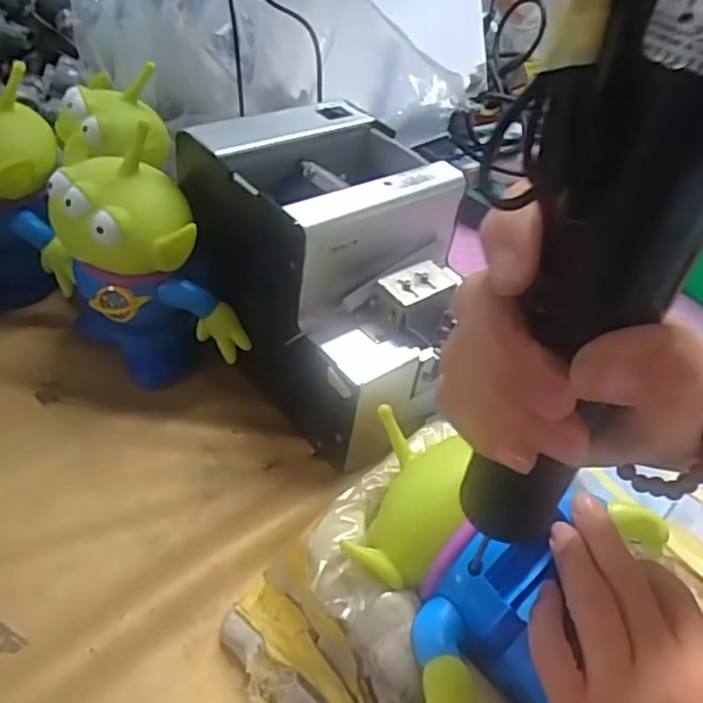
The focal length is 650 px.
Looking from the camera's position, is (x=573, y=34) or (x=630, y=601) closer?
(x=573, y=34)

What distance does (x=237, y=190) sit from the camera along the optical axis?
367 millimetres

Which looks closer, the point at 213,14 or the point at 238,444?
the point at 238,444

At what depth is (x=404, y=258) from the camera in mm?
391

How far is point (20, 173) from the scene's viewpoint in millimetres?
437

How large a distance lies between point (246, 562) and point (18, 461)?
150 mm

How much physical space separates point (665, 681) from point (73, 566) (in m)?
0.275

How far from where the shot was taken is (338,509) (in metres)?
0.317

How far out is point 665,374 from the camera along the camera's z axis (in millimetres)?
160

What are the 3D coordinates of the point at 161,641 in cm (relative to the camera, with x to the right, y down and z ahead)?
(-8.9, 13.6, 30.9)

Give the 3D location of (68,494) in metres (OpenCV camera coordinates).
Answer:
(-0.158, 0.080, 0.370)

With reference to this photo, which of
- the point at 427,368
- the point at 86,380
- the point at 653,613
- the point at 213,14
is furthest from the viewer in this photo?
the point at 213,14

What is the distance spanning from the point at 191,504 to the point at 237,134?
0.231 meters

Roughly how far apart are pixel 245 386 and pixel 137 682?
186 mm

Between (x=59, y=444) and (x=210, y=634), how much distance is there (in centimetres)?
15.2

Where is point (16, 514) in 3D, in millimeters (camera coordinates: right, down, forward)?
(-181, 88, 357)

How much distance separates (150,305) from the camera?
0.407m

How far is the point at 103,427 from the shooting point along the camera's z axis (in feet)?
1.330

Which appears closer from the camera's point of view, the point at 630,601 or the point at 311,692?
the point at 630,601

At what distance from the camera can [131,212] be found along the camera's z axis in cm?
37.6

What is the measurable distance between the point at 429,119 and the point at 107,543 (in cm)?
35.2

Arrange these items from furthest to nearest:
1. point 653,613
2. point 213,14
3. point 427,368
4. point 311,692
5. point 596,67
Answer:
point 213,14 → point 427,368 → point 311,692 → point 653,613 → point 596,67

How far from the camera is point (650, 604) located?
25.4cm
